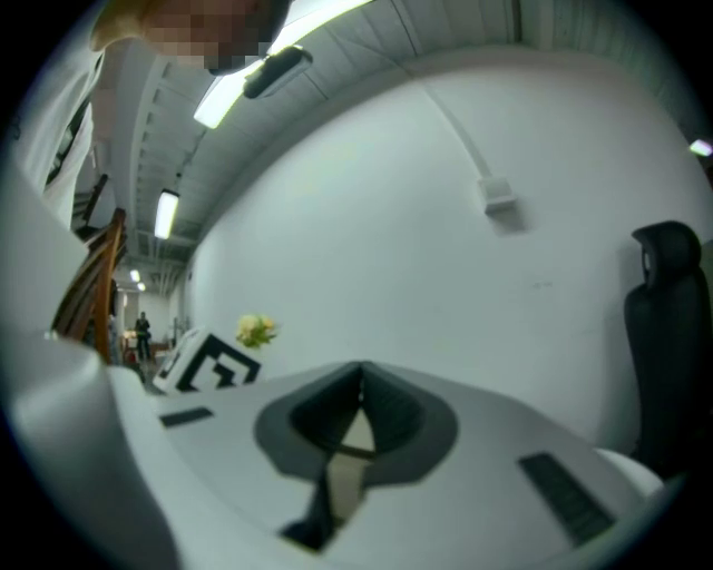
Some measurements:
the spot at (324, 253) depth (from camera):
63.9 centimeters.
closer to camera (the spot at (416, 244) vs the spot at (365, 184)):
The spot at (416, 244).
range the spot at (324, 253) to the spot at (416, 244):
34.5 centimeters.
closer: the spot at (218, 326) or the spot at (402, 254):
The spot at (402, 254).
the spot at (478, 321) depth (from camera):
37.1 centimeters.
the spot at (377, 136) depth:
59.8 centimeters.
